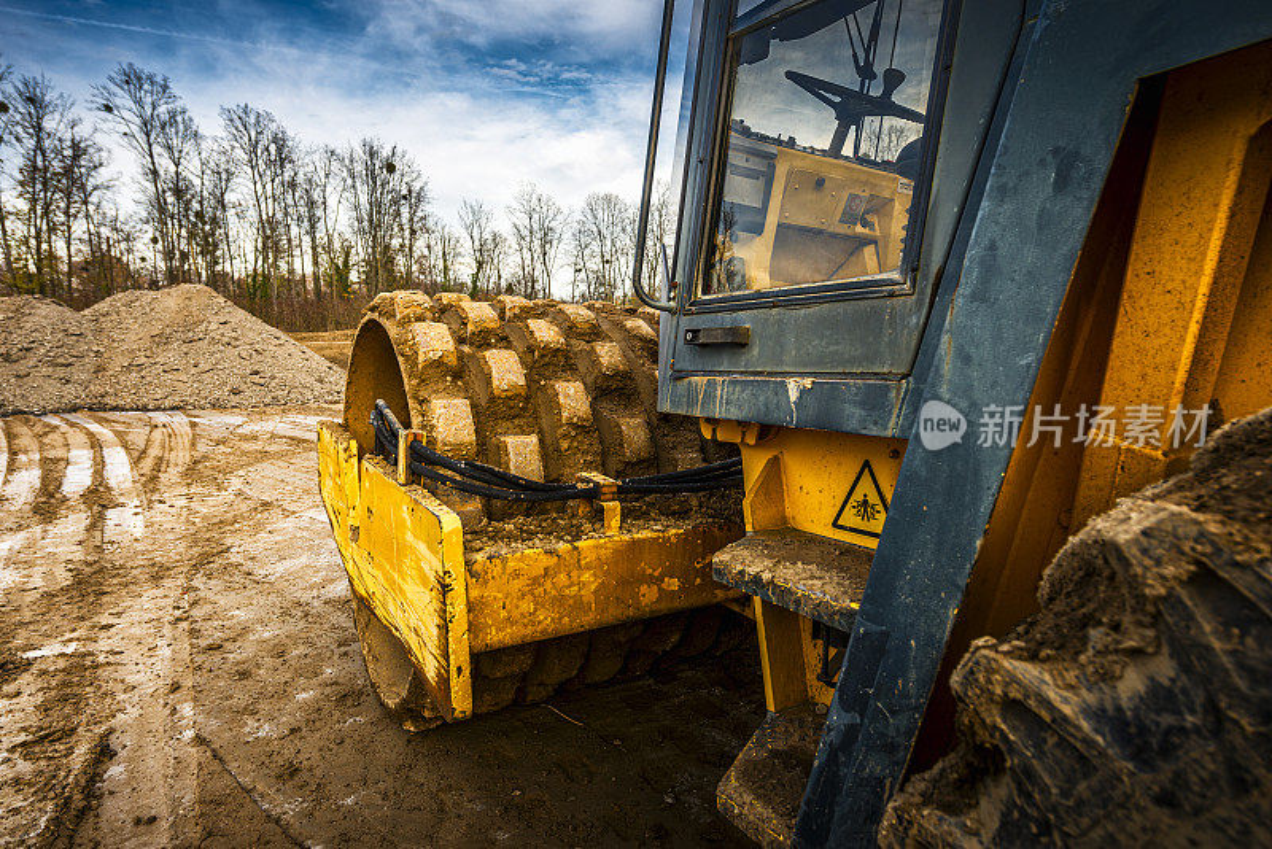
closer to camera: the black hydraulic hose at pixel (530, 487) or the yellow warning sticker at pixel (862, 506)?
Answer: The yellow warning sticker, it seems.
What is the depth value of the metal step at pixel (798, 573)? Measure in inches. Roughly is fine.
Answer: 68 inches, roughly.
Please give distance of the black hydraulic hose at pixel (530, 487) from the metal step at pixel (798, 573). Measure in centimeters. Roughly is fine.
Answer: It's about 101 centimeters.
